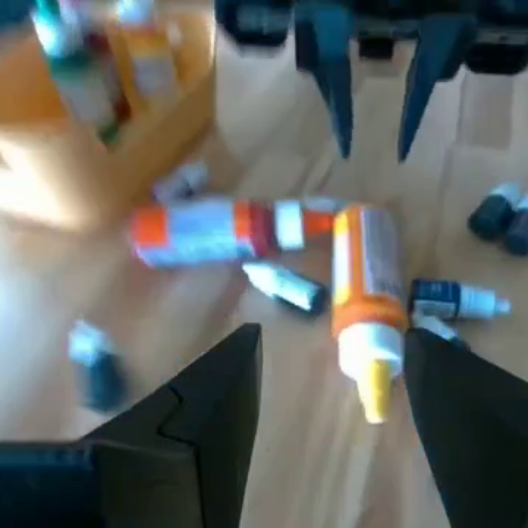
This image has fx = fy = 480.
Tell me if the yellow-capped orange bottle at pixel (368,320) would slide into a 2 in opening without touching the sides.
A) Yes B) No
A
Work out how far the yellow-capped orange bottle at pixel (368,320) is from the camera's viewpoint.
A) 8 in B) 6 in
A
